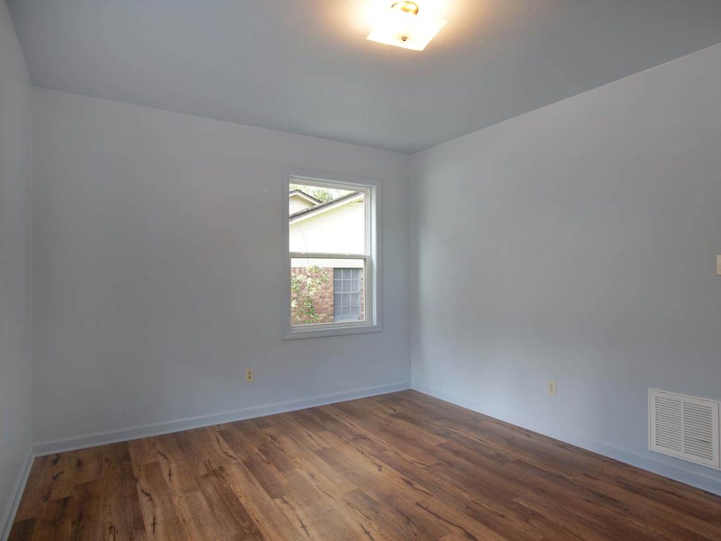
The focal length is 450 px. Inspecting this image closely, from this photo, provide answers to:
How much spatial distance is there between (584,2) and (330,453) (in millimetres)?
2981

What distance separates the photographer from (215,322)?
3.73m

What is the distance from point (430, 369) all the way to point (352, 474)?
1934 mm

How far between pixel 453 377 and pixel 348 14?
10.4ft

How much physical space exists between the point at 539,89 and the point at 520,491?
8.44 ft

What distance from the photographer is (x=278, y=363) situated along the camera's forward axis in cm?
402

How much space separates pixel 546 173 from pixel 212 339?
2.94 m

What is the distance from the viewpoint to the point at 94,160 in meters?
3.32

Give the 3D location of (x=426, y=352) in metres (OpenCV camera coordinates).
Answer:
(0.68, 0.84, 4.61)

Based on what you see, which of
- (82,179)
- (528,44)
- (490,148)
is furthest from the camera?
(490,148)

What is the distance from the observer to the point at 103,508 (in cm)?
243

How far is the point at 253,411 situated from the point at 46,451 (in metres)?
1.43

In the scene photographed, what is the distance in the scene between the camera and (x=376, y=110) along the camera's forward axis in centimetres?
351

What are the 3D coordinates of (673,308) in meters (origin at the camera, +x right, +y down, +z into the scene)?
(1.87, 0.23, 2.65)

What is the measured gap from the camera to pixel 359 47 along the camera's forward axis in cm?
254

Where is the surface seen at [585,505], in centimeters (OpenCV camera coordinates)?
(119, 124, 236)

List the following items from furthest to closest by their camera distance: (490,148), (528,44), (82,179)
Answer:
(490,148)
(82,179)
(528,44)

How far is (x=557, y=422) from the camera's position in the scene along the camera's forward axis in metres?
3.32

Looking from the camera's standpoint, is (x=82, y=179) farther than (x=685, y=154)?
Yes

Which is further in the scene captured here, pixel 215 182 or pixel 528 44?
pixel 215 182

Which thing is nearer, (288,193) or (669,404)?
(669,404)

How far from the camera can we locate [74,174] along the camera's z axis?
10.7 ft

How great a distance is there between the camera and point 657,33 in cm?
234
